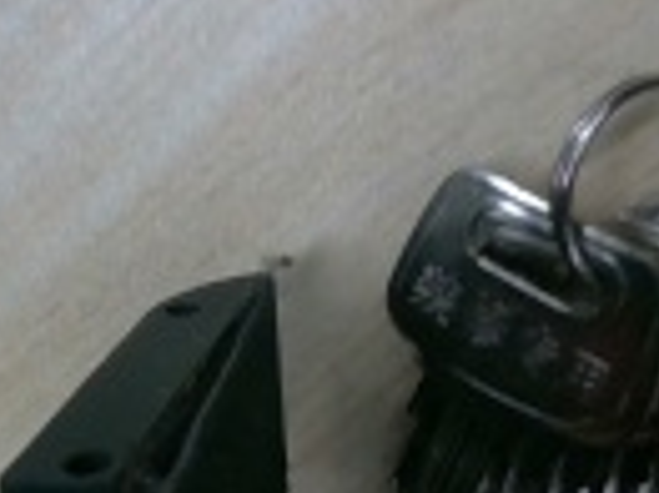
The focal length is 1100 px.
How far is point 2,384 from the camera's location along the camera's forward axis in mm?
121

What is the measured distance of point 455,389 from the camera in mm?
109

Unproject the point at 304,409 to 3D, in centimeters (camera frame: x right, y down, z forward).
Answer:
(-0.2, 1.7, 11.5)

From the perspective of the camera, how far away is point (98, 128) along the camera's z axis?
0.11 metres

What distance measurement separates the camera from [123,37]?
0.11 m

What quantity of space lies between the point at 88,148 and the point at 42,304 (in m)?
0.02

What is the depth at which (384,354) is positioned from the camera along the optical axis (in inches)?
4.42

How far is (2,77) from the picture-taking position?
0.12 meters

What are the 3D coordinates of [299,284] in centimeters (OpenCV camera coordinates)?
(-0.3, 0.4, 11.2)

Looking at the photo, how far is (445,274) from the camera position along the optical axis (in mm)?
107

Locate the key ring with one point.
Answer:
(646,143)

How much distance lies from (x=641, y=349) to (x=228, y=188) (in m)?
0.04

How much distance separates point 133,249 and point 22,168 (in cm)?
1.3

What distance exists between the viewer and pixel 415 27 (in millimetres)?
105
